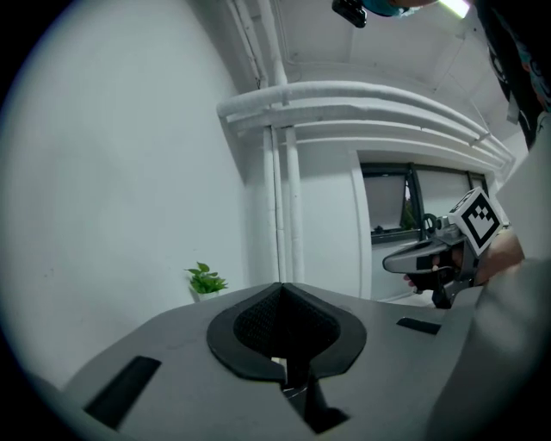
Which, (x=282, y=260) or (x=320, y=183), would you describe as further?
(x=320, y=183)

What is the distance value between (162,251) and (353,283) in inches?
53.80

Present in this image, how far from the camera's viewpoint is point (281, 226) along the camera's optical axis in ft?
3.078

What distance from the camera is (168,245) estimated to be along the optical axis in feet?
1.430

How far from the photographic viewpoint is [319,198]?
110.4 cm

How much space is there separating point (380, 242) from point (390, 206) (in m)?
0.508

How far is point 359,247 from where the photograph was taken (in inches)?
40.16

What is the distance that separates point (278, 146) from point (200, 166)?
685 millimetres

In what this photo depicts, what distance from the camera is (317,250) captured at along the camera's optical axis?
1.074m

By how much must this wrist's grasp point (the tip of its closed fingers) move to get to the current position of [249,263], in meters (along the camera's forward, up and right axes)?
(1.045, -0.353, -0.275)

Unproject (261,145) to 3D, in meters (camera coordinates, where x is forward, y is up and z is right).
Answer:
(1.223, 0.761, -0.173)

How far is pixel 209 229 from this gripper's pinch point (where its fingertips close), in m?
0.725

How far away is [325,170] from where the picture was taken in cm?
111.4

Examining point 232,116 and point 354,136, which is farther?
point 354,136

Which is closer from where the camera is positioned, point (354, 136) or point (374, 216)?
point (354, 136)

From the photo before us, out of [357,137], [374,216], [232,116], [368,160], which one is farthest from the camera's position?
[374,216]

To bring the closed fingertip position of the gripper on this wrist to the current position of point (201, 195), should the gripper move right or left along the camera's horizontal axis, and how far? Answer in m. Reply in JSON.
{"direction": "left", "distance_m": 0.432}

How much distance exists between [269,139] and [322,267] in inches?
46.70

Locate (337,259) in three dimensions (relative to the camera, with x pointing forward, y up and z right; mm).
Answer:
(1050, -343, 511)

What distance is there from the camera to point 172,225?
1.531 feet

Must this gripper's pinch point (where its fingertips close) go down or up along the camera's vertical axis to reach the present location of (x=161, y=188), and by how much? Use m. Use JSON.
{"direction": "up", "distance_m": 0.182}

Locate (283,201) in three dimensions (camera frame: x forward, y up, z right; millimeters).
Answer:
(994, 141, 43)

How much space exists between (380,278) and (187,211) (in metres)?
1.903

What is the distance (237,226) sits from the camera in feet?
3.420

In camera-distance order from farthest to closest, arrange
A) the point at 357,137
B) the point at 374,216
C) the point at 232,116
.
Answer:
the point at 374,216 > the point at 357,137 > the point at 232,116

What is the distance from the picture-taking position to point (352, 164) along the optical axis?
42.01 inches

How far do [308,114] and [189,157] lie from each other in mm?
902
